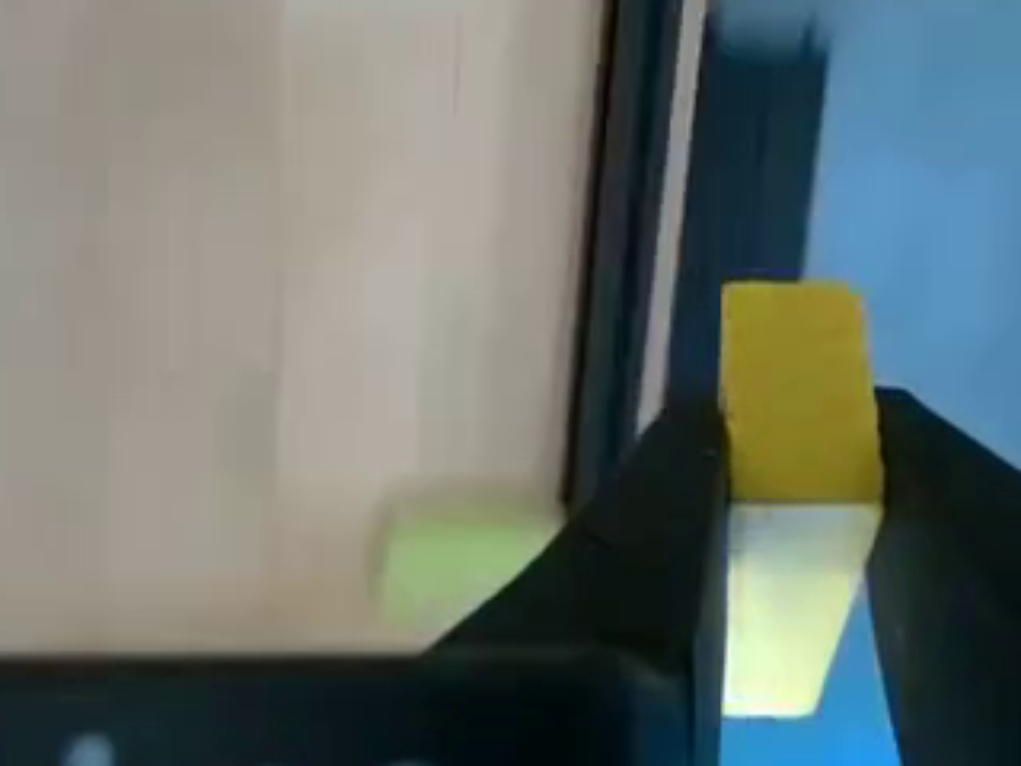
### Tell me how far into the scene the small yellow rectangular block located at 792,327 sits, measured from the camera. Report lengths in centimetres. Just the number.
10

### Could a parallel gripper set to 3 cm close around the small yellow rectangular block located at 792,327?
Yep

